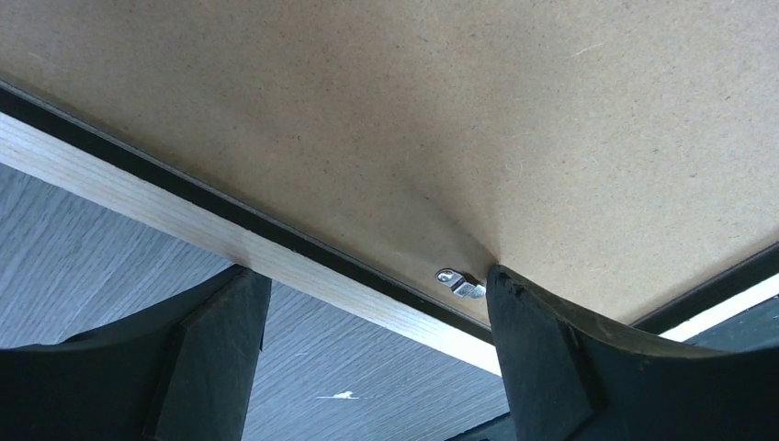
how far from the brown backing board near column 542, row 138 are the gripper tips right now
Give it in centimeters. A rough figure will do.
Answer: 7 centimetres
Do you know how far the fingertips are from the wood strip near column 33, row 152? Give it in centimeters. A rough figure will do.
Answer: 11 centimetres
If I wanted my jaws lined up with the small metal clip, how far would I slide sideways? Give it in centimeters. A rough figure will do.
Answer: Right by 3 centimetres
